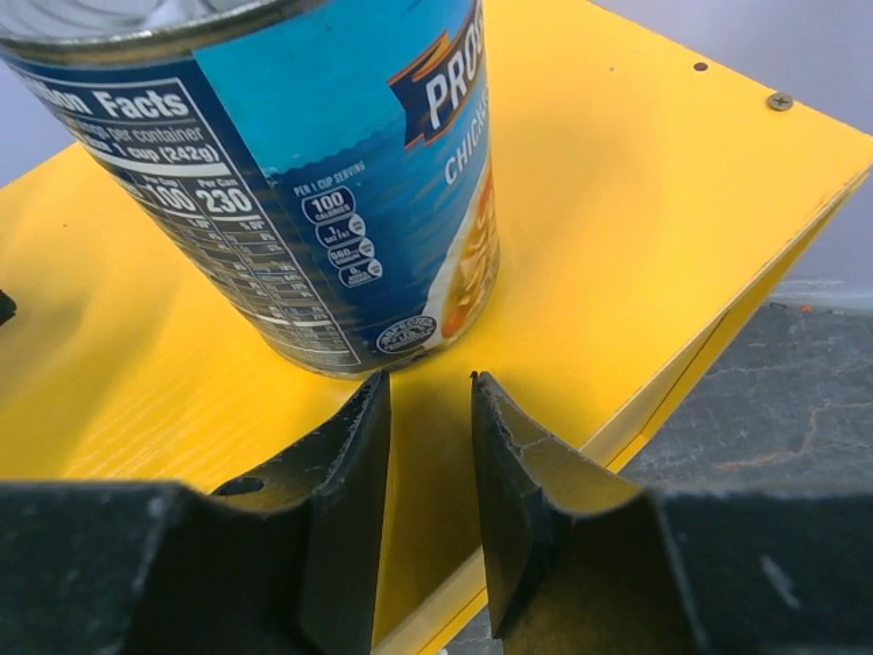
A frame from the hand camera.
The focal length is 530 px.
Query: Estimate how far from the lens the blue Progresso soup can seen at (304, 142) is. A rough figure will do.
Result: Roughly 0.08 metres
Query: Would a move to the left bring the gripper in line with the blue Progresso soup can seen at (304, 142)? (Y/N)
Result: Y
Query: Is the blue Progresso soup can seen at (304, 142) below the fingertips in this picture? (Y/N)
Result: N
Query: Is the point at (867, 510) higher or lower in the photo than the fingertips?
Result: Lower
